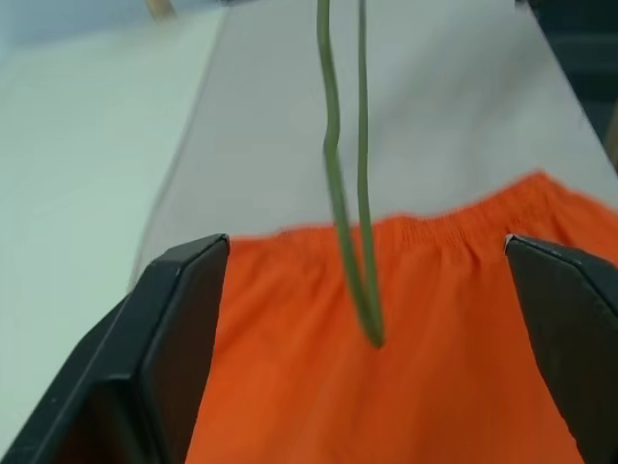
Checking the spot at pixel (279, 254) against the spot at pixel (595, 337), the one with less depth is the spot at pixel (595, 337).
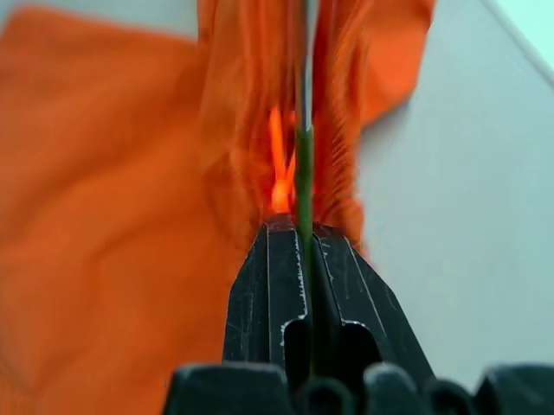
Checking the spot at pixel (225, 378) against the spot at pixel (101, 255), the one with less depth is the spot at pixel (225, 378).
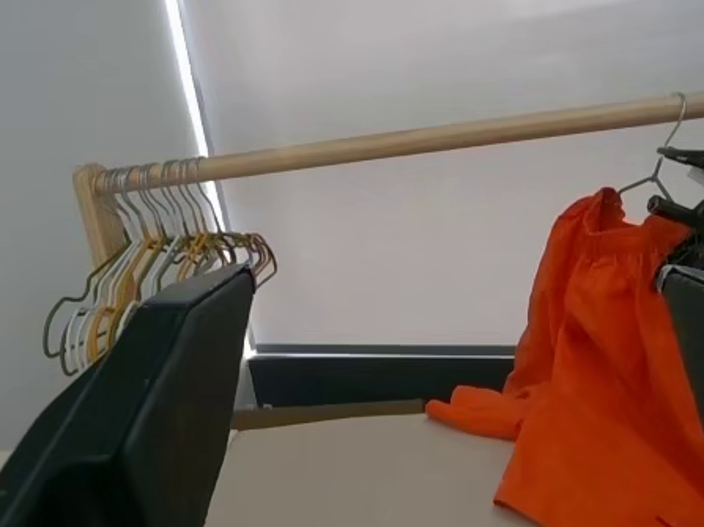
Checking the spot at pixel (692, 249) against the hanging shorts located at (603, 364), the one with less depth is the spot at pixel (692, 249).
